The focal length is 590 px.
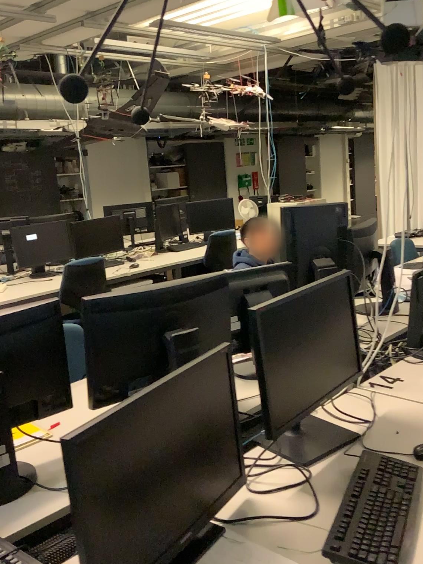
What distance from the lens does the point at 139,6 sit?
14.4 feet

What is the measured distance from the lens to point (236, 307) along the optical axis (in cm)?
238

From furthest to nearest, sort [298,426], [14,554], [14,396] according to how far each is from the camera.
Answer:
1. [298,426]
2. [14,396]
3. [14,554]

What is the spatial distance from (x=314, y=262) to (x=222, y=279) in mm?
678

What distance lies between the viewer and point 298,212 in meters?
2.74

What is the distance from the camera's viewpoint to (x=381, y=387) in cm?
217

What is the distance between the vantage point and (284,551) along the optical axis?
4.35ft

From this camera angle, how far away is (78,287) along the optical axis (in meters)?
4.57

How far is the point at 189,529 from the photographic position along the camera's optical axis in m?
1.37

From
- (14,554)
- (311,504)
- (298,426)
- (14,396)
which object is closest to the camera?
(14,554)

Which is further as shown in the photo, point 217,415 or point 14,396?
point 14,396

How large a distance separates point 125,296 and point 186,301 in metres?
0.22

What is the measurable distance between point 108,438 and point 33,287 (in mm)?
3716

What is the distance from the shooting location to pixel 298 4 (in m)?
1.52

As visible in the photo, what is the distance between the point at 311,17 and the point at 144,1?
310 centimetres

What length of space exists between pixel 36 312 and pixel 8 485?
48cm

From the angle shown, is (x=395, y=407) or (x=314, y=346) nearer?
(x=314, y=346)

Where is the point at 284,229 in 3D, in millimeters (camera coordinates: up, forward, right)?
(244, 2722, 337)

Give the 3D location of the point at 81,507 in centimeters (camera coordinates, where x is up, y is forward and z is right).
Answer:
(-40, 109, -23)

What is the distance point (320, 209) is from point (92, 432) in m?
1.96

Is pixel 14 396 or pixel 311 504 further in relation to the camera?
pixel 14 396

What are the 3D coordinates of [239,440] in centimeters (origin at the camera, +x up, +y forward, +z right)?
(-42, 159, 8)

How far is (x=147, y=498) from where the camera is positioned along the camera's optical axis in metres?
1.25
